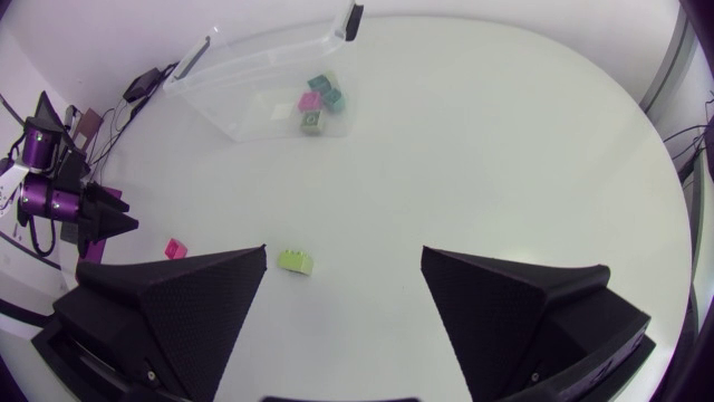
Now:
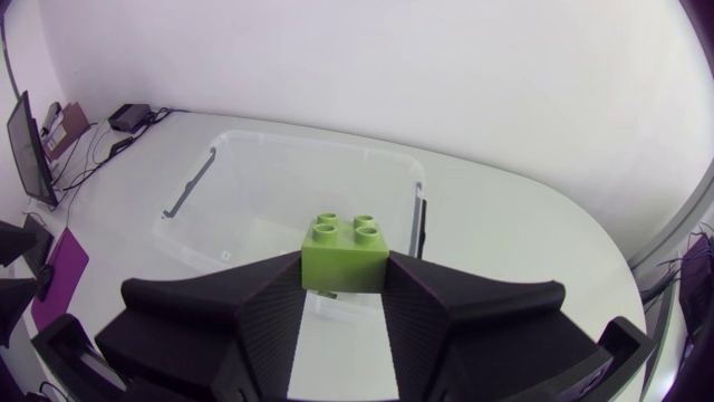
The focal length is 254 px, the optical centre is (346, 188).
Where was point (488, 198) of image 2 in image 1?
[459, 37]
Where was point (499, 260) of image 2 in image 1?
[478, 77]
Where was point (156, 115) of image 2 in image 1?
[164, 72]
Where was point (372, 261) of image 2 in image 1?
moved
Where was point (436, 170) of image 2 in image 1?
[407, 26]
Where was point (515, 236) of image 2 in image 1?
[493, 60]
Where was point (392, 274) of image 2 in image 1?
on the gripper
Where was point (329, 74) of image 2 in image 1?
out of view
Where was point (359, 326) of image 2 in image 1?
[345, 138]
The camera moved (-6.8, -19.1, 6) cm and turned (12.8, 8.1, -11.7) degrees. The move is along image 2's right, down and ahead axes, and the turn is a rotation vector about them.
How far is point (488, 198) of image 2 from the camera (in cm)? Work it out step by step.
Match in image 1: (459, 37)
Lens distortion: too large to triangulate
Depth by eye ≈ 47.5 cm
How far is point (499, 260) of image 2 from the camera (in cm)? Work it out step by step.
Match in image 1: (478, 77)
Lens distortion: too large to triangulate
Depth by eye ≈ 38.2 cm
